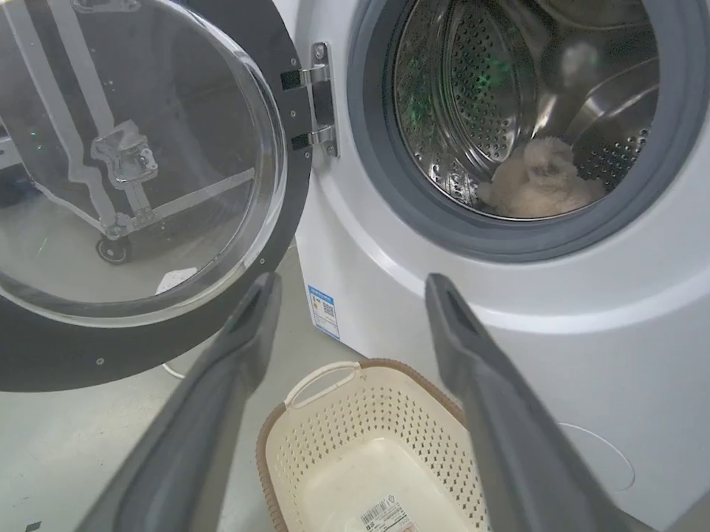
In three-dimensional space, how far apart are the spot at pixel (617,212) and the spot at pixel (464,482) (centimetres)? 37.1
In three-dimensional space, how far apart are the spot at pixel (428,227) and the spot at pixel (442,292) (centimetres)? 38.2
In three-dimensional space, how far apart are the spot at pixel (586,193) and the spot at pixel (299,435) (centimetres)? 50.5
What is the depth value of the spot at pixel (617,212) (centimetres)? 31.6
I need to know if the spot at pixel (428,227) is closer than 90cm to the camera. Yes.
